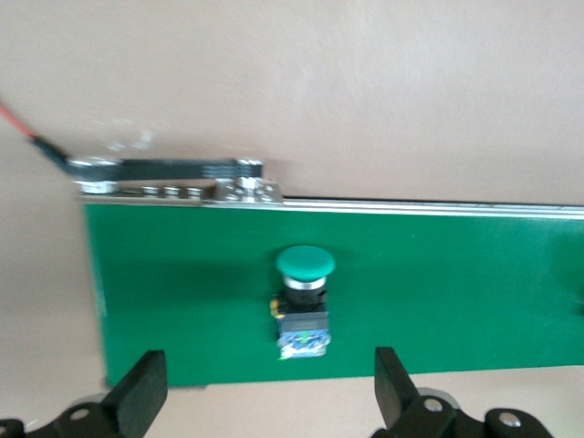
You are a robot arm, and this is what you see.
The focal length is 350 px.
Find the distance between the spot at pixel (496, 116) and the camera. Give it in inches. 12.4
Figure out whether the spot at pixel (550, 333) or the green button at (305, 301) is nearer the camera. green button at (305, 301)
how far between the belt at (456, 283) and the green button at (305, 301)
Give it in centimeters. 12.7
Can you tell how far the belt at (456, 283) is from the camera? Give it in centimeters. 28.4
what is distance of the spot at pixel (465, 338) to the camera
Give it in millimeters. 304
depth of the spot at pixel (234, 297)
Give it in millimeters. 260
